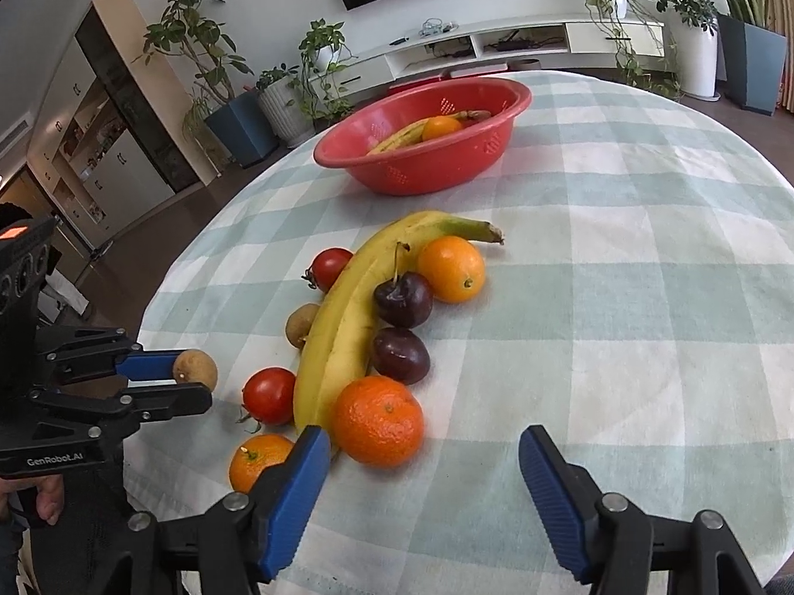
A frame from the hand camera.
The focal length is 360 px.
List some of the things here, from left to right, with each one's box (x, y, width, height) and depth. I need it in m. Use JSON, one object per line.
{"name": "green potted plant", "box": [182, 87, 49, 87], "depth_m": 2.080}
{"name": "red cherry tomato", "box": [242, 367, 53, 58], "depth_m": 0.170}
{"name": "green potted plant", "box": [256, 63, 59, 85], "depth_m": 1.703}
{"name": "green potted plant", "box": [292, 19, 60, 104], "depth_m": 1.744}
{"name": "yellow banana", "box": [293, 211, 210, 221], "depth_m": 0.167}
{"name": "red cherry tomato", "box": [303, 248, 50, 45], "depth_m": 0.220}
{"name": "red plastic basket", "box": [314, 77, 218, 119], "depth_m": 0.233}
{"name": "yellow banana", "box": [368, 110, 123, 45], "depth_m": 0.312}

